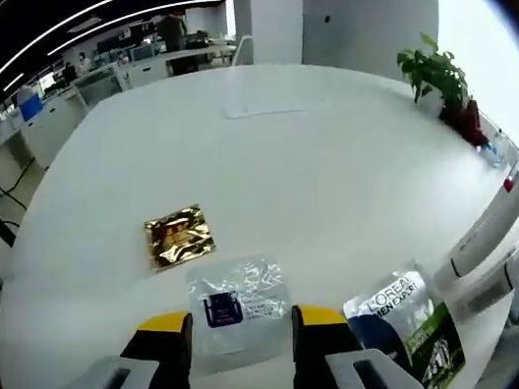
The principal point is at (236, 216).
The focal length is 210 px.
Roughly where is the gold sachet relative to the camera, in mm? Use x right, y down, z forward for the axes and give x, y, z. (-54, 23, 200)
